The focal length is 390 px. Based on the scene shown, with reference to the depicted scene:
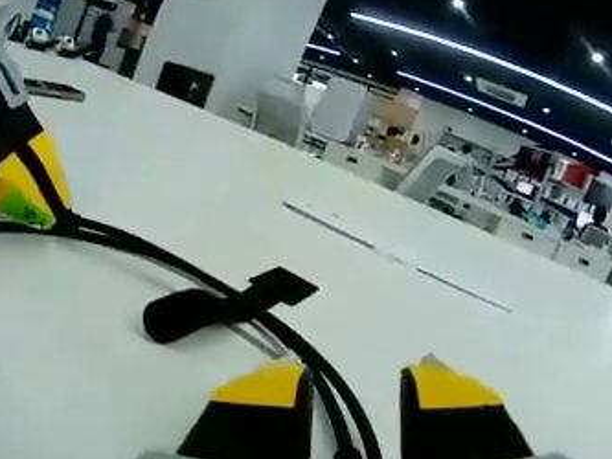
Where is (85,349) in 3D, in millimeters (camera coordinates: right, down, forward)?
(-88, 50, 131)

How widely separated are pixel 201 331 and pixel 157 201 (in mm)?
171

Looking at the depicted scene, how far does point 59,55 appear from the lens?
1.23m

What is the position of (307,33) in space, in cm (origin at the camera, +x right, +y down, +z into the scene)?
(-1.5, -180.7, 327.7)

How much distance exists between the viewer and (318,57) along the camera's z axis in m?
5.25

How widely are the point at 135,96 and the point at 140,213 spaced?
2.592 feet

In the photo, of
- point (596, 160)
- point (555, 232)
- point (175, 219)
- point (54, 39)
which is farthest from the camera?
point (596, 160)

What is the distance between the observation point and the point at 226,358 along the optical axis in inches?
6.56

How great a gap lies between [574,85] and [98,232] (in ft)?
17.70

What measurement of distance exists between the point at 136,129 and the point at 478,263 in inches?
21.67

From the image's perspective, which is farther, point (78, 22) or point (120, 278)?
point (78, 22)

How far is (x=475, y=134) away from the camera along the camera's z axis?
4891 millimetres

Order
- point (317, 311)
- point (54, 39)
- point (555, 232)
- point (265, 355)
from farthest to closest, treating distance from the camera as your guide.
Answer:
point (555, 232)
point (54, 39)
point (317, 311)
point (265, 355)

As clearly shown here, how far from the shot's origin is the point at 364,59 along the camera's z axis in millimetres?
5104

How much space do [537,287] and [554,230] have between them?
196.1cm

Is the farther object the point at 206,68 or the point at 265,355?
the point at 206,68

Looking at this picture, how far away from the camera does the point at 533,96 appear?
4415 millimetres

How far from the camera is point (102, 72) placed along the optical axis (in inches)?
47.69

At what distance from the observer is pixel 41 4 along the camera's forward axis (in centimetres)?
414.7

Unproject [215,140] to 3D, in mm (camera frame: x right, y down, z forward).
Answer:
(-178, -170, 730)

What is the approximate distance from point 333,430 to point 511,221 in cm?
219.5

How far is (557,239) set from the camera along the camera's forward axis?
6.156 feet

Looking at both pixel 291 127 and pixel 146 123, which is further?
pixel 291 127
